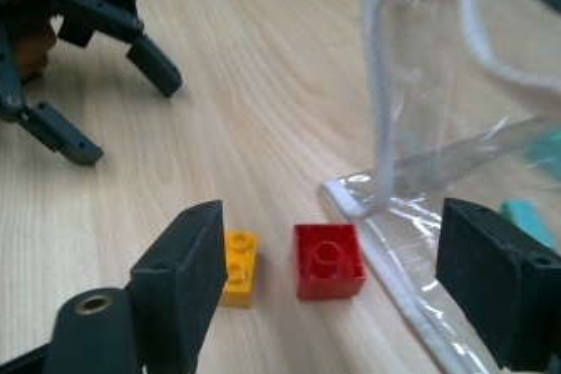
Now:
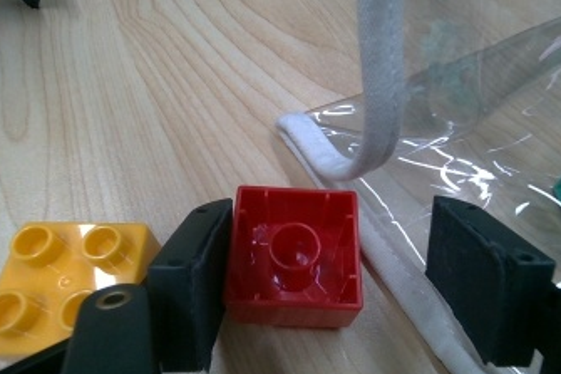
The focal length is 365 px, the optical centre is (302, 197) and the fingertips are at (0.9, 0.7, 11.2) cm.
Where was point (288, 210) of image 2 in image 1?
[322, 235]
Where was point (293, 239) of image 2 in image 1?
[326, 250]
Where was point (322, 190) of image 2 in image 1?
[340, 223]
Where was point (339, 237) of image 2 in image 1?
[349, 247]
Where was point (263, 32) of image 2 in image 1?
[310, 124]
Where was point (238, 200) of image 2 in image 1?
[295, 231]
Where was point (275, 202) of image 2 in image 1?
[314, 231]
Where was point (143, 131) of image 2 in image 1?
[239, 182]
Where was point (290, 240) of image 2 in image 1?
[325, 250]
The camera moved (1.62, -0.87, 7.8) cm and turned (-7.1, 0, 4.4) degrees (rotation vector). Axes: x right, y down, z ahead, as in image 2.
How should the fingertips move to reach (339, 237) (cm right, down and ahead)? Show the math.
In image 1: (349, 247)
Lens distortion: small
Without the rotation = (349, 247) rotated by (7.1, 0, -4.4) degrees = (351, 198)
Parallax in y = 198 − 237 = -39 px
Pixels from centre = 198 − 197 = 1 px
Depth = (focal length × move down − pixels from centre × move ahead) ÷ parallax = (365 × (-0.87) − 1 × 7.8) ÷ (-39) = (-317.55 − 7.8) ÷ (-39) = -325.35 ÷ (-39) = 8.3 cm
Right of the camera = (x − centre x) × depth ÷ focal length = (339 − 302) × 8.3 ÷ 365 = 0.8 cm
Down from the camera = (y − centre y) × depth ÷ focal length = (237 − 197) × 8.3 ÷ 365 = 0.9 cm
Offset = (right, down, depth) − fingertips = (0.8, 0.9, 8.3) − (0.9, 0.7, 11.2) = (-0.1, 0.2, -2.9) cm
Between the fingers? maybe
